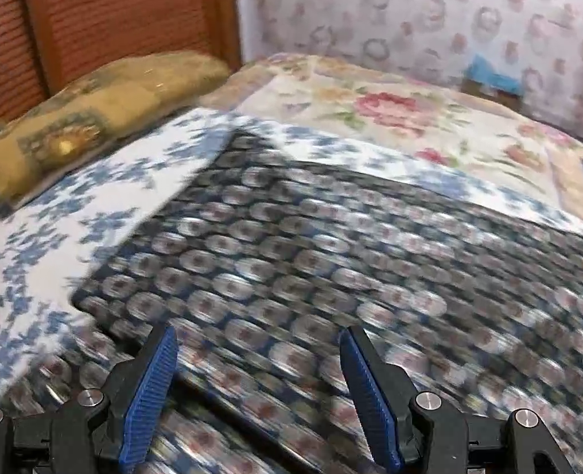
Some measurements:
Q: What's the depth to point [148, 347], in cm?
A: Around 9.4 centimetres.
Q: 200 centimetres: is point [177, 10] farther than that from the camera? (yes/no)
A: no
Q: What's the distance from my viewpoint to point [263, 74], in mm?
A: 1179 millimetres from the camera.
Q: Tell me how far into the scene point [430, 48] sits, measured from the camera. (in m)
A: Approximately 1.630 metres.
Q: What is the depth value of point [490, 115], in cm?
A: It's about 105.9 centimetres away.
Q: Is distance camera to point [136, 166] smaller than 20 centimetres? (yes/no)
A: no
